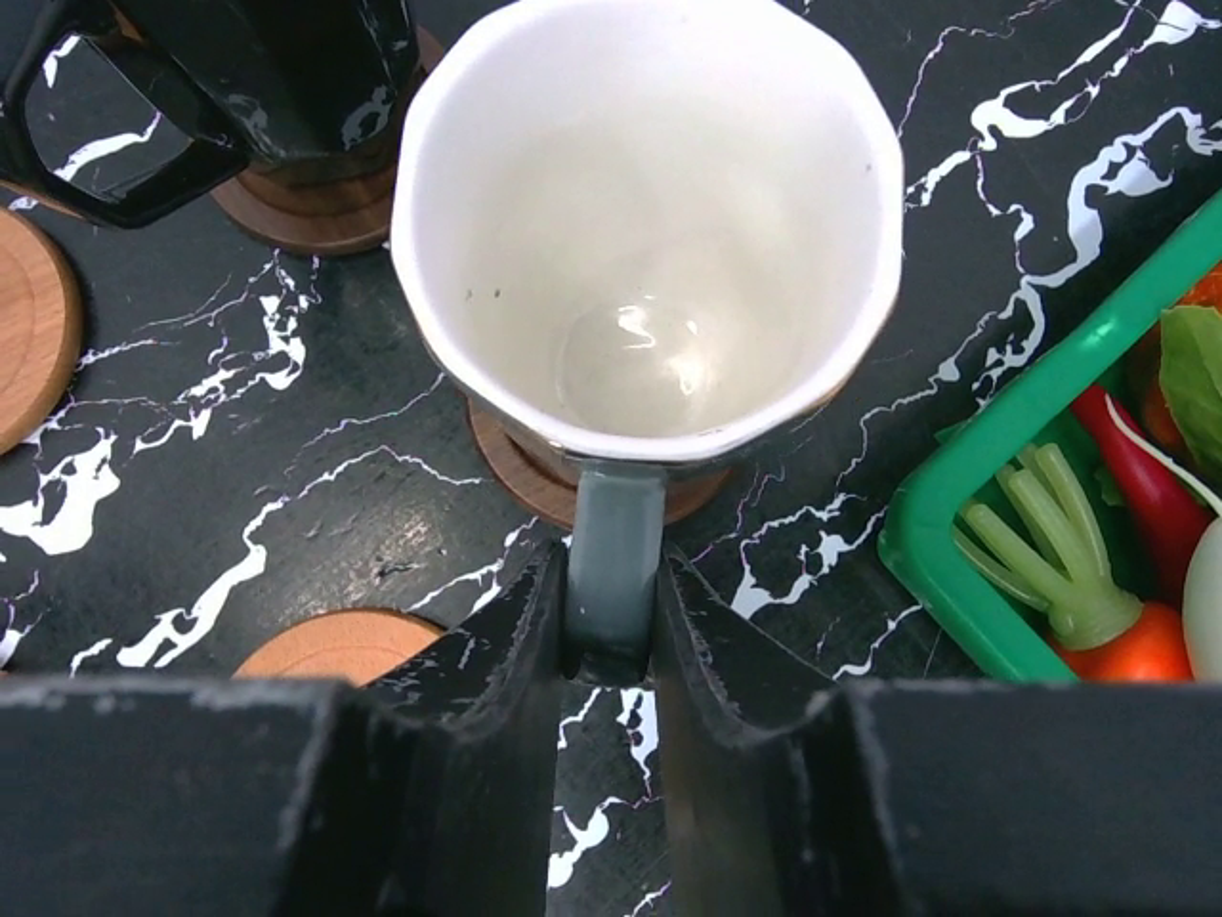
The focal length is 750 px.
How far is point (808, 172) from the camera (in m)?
0.122
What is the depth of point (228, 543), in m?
0.225
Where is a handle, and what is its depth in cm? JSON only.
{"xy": [214, 157], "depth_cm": 19.3}
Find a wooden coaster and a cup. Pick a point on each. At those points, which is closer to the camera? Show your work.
Wooden coaster: at (41, 295), depth ≈ 22.8 cm
Cup: at (646, 220), depth ≈ 14.8 cm
Depths: 14.8 < 22.8
Closer: cup
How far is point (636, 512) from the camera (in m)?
0.129
